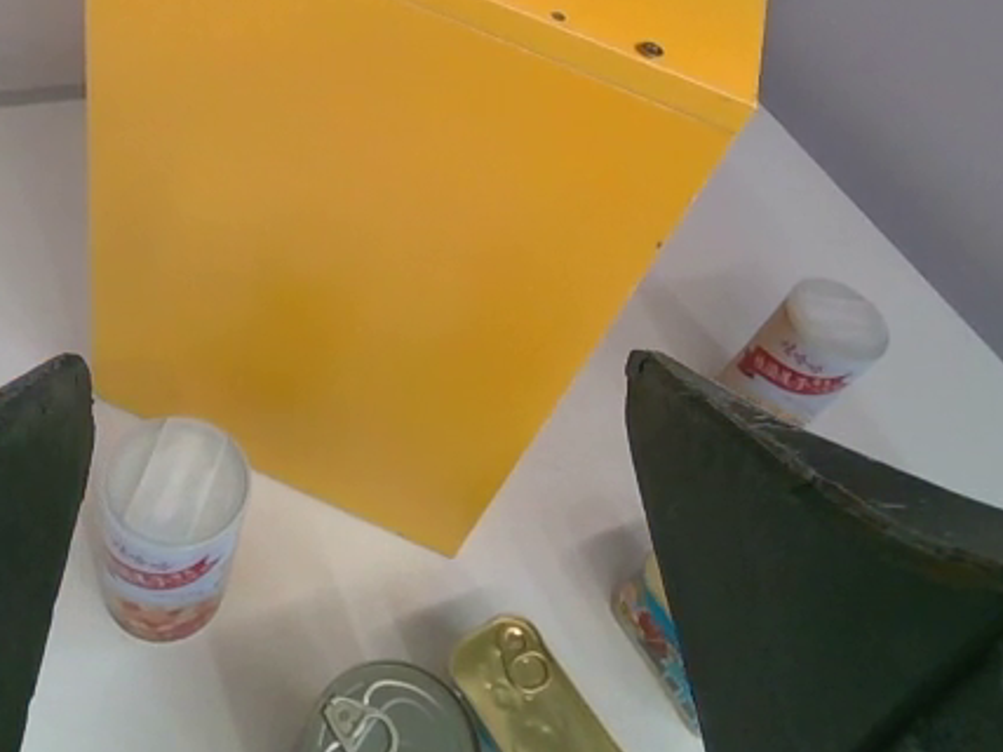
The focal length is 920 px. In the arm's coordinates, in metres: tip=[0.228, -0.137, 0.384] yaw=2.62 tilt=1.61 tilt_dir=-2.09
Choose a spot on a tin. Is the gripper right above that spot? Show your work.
Tin: pixel (388, 750)
Going straight down, the gripper lands: below the picture
Gap right in the picture ≈ 0.068 m
Gap up in the picture ≈ 0.015 m
Picture right, in the arm's axes = (cos(yaw), sin(yaw)) = (cos(2.62), sin(2.62)) = (-0.867, 0.498)
Picture up, in the arm's axes = (-sin(yaw), cos(yaw)) = (-0.498, -0.867)
Move = gap right × picture right + gap up × picture up = 0.068 × (-0.867, 0.498) + 0.015 × (-0.498, -0.867) = (-0.066, 0.021) m
New position = tip + move = (0.228, -0.137) + (-0.066, 0.021) = (0.162, -0.116) m
Length of the move = √((-0.066)² + 0.021²) = 0.069 m
Lined up (within 0.02 m)? 0.069 ≥ 0.02, so no
